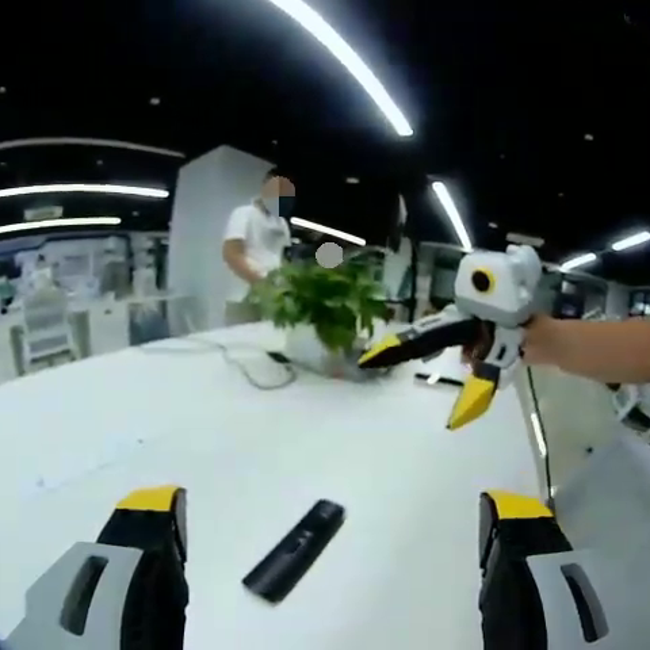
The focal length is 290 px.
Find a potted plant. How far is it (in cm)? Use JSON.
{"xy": [329, 308], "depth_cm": 70.3}
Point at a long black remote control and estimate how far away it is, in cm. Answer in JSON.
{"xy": [272, 578], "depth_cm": 19.7}
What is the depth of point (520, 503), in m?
0.082
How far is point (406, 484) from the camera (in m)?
0.366
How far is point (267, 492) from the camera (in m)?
0.333
